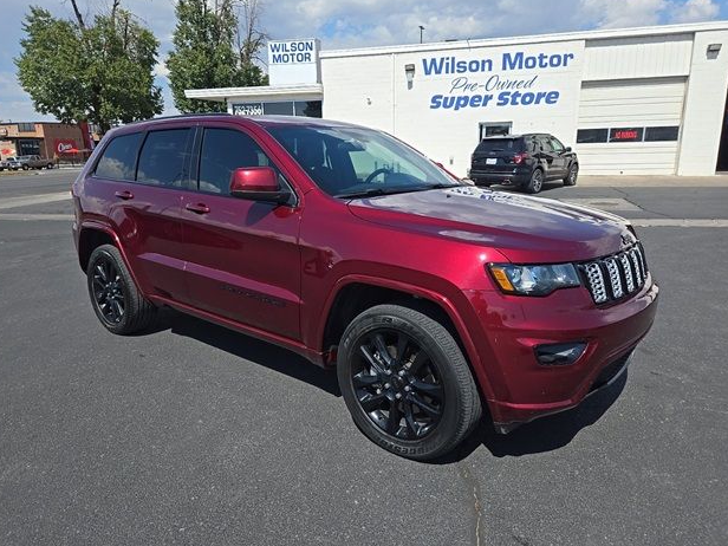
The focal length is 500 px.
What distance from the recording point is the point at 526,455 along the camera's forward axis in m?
2.70

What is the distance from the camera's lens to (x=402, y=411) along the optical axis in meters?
2.71

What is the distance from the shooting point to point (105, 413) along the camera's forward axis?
10.5 ft

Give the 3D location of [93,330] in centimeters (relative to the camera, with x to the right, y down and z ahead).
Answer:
(-257, 55, 474)

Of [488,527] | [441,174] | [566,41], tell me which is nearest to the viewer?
[488,527]

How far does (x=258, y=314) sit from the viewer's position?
3207 millimetres

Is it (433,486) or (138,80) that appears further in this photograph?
(138,80)

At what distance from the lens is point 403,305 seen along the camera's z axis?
2.60 metres

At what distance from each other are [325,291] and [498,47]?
2002cm

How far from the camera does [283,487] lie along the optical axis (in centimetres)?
248

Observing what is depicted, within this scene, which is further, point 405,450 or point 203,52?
point 203,52

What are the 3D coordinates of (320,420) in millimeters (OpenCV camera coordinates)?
(-266, 908, 3085)

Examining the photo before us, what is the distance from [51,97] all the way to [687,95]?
3510cm

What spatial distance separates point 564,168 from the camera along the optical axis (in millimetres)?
16515

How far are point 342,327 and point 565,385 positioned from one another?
50.4 inches

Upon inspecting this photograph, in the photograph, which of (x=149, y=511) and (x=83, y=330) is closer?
(x=149, y=511)

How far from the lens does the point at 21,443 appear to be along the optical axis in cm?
289

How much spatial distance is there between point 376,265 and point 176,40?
41.6m

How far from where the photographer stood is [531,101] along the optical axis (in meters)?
20.0

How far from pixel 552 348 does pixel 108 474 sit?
7.57 feet

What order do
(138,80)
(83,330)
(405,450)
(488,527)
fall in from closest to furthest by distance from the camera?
(488,527), (405,450), (83,330), (138,80)

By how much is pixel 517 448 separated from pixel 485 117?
64.9ft

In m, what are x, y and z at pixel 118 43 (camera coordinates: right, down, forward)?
(-17.20, -16.13, 34.87)
